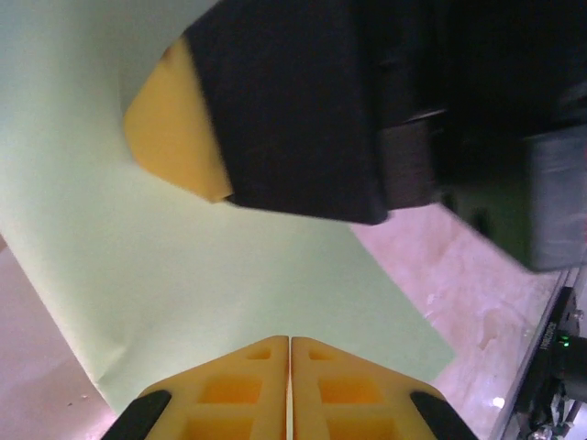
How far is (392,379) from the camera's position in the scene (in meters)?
0.069

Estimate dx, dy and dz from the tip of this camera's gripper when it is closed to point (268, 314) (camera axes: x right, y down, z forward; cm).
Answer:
(-0.8, 0.0, 3.9)

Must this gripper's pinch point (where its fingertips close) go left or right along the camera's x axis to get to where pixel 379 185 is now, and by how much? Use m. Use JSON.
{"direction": "right", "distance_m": 0.019}

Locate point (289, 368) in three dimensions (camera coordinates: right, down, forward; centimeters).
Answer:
(0.0, 3.3, 8.3)

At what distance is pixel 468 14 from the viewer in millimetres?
64

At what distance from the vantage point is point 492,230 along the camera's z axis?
6.7 centimetres

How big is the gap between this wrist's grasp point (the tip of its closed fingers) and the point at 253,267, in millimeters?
42

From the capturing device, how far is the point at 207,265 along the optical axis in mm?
117

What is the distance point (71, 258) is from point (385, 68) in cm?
8.8

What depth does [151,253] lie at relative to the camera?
10.5cm

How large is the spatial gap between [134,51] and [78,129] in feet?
0.093

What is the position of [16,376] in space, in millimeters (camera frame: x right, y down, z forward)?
(-64, 36, 84)

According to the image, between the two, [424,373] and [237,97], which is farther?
[424,373]

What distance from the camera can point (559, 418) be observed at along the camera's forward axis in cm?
34.9

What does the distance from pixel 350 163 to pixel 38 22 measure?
0.275ft

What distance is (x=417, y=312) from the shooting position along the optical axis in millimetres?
203

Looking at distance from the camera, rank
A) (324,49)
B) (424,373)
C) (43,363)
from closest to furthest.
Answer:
(324,49) → (43,363) → (424,373)

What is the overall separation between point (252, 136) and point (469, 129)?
0.043 metres

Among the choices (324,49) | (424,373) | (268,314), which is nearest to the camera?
(324,49)

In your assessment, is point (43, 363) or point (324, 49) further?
point (43, 363)

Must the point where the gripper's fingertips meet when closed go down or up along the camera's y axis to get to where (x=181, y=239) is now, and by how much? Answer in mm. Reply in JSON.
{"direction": "up", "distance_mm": 29}

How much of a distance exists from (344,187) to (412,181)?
0.67 inches

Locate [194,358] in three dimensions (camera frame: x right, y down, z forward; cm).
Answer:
(-2.9, 4.3, 11.4)

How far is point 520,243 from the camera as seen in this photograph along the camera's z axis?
0.193 ft

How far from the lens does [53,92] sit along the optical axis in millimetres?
90

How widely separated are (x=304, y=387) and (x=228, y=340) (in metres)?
0.061

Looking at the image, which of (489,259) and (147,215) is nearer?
(147,215)
